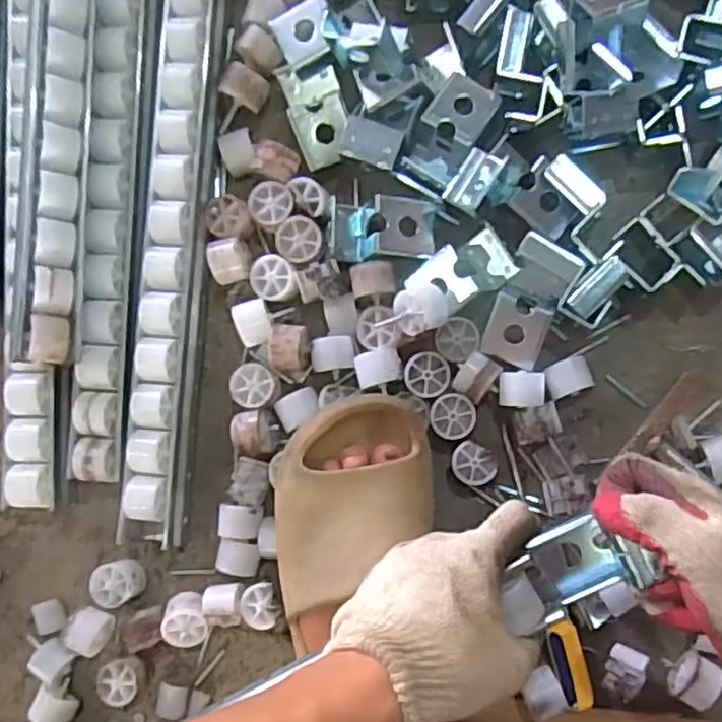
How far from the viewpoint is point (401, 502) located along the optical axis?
1.571 feet

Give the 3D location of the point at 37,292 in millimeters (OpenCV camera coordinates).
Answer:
(-233, -48, 542)

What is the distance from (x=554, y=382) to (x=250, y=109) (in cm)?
33.1

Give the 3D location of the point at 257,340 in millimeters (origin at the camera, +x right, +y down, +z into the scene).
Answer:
(-80, -15, 568)

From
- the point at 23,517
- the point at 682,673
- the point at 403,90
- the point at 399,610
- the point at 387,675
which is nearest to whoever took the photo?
the point at 387,675

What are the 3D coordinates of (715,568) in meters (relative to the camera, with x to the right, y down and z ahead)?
(0.168, 0.098, 0.311)

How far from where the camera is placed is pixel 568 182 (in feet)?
1.697

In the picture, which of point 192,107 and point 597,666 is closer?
point 597,666

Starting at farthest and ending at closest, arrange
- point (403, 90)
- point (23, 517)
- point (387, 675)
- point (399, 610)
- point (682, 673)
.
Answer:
point (23, 517)
point (403, 90)
point (682, 673)
point (399, 610)
point (387, 675)

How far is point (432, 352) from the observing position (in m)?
0.540

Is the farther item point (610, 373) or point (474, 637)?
point (610, 373)

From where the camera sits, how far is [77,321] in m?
0.561

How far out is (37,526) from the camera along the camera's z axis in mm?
610

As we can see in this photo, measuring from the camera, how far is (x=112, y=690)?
55.4 cm

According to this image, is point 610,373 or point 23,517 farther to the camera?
point 23,517

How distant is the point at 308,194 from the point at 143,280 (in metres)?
0.144

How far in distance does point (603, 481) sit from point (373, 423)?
173 millimetres

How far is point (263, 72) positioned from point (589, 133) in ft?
0.863

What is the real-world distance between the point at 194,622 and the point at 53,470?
6.52 inches

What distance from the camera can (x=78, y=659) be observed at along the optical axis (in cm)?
59.6

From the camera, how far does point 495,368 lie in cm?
52.5

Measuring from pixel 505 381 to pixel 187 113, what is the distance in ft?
1.054

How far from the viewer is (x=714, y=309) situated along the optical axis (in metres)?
0.521
